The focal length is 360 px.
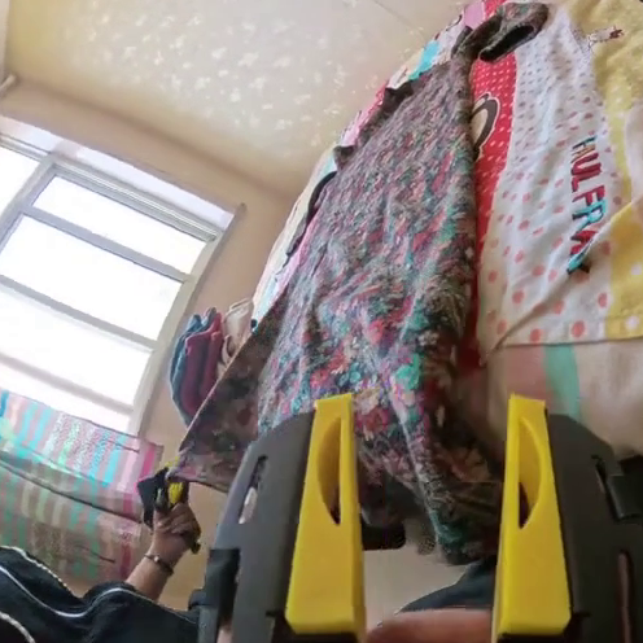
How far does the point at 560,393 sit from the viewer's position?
0.164 meters

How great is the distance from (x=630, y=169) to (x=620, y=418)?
0.164m

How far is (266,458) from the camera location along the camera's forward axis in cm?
9.4

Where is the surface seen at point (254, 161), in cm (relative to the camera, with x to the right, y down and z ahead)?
(-45.7, -101.6, 229.1)

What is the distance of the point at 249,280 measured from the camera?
7.151 feet

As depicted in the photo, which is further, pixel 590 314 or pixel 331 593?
pixel 590 314

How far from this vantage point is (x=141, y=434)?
1.695 metres

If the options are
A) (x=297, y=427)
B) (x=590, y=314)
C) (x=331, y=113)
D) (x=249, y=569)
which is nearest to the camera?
(x=249, y=569)

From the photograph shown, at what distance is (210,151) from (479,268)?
245.7 centimetres

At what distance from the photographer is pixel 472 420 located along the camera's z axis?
0.710 feet

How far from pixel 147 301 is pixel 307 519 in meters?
2.327

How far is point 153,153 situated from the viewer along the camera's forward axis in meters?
2.206

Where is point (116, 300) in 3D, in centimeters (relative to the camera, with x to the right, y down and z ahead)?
(-122.0, -17.8, 207.0)

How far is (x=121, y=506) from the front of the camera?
4.408 ft

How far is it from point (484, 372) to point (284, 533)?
187mm

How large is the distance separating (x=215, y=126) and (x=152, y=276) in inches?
37.67

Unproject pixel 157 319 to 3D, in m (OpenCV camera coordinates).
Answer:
(-0.975, -0.048, 2.132)

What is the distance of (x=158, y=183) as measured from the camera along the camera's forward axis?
2210mm

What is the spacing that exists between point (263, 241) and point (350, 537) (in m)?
2.320

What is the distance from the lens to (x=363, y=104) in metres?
1.742

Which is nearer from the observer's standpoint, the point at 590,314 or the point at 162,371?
the point at 590,314

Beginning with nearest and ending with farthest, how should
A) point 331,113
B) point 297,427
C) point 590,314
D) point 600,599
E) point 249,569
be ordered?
point 600,599
point 249,569
point 297,427
point 590,314
point 331,113

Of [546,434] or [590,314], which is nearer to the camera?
[546,434]
